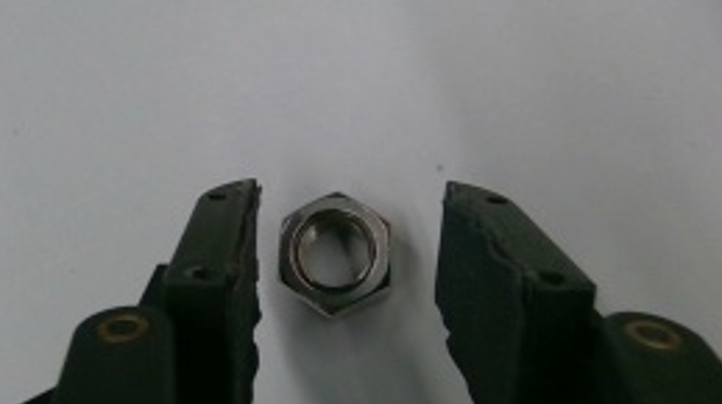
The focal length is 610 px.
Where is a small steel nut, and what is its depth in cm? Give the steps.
Pixel: (335, 215)
Endpoints: (334, 193), (334, 316)
Size in pixels = 316 - 193 = 123 px
Actual size ≈ 2.3 cm
Depth = focal length × actual size / size in pixels = 610 × 2.3 / 123 = 11.4 cm
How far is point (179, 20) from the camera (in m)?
0.146
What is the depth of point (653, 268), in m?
0.112
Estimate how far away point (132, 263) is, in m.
0.129
